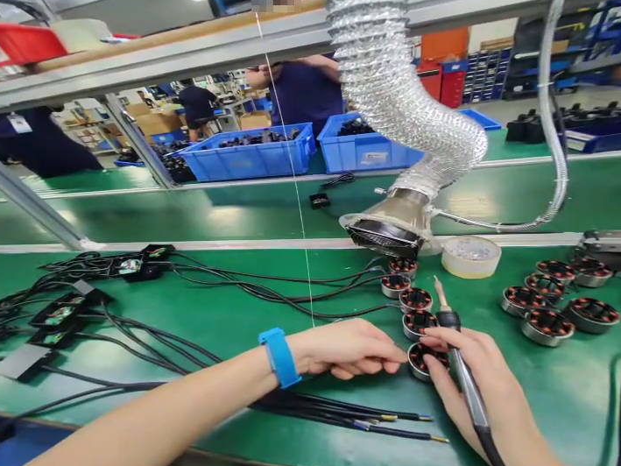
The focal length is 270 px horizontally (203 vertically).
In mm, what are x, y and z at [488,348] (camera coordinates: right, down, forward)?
(174, 147, 290)

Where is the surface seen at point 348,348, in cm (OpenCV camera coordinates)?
(4.1, 16.4, 32.0)

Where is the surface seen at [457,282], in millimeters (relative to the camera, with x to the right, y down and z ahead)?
(254, 111, 496)

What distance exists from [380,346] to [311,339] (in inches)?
3.10

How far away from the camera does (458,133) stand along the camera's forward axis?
0.367m

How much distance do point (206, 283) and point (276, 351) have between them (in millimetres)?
308

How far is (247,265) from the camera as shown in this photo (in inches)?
23.34

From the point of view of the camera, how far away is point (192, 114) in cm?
348.5

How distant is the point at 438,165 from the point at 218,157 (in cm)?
82.5

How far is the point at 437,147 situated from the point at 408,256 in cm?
24.4

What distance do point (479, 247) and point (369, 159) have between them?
20.61 inches

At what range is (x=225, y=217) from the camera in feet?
4.137

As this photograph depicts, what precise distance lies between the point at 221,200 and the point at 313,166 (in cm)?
44.1

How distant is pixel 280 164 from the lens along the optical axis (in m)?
0.948

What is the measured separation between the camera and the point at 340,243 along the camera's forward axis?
0.574 m

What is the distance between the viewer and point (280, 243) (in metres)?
0.610

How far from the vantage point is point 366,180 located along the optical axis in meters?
0.880

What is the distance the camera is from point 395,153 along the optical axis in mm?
847
